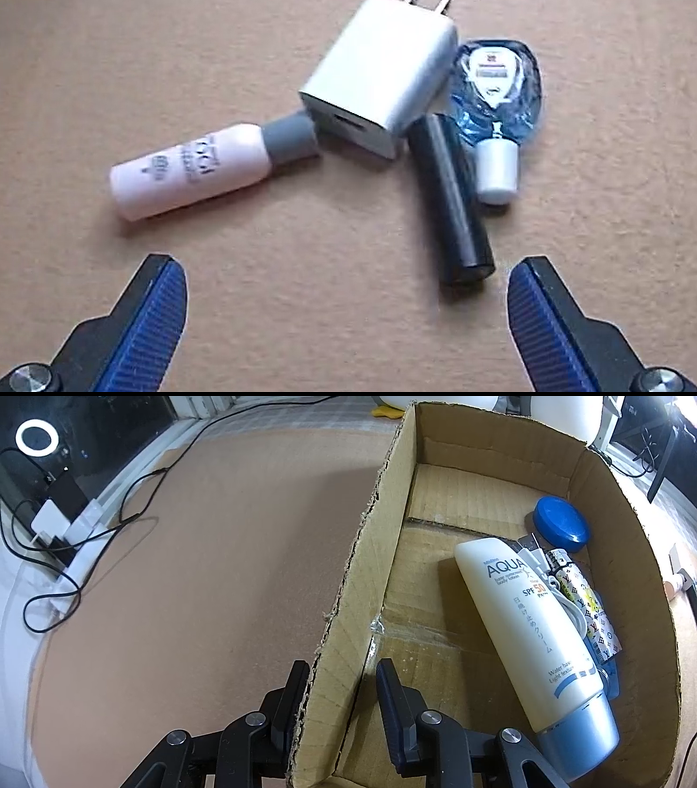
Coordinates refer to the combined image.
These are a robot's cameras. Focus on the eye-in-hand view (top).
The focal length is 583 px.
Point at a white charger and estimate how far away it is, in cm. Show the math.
Location: (381, 76)
Edges: (341, 34), (436, 101)
Span in the image = √((436 − 341)² + (101 − 34)²) = 116 px
True span ≈ 4.0 cm
Distance from the camera = focal length × true span / span in the image = 583 × 4.0 / 116 = 20.1 cm
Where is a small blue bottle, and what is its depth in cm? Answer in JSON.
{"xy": [498, 105], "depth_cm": 18.1}
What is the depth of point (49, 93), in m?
0.246
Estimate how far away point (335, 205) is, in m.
0.191
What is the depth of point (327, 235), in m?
0.185
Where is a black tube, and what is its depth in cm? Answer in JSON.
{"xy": [451, 203], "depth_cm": 16.8}
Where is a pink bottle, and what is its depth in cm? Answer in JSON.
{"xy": [202, 171], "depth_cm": 18.6}
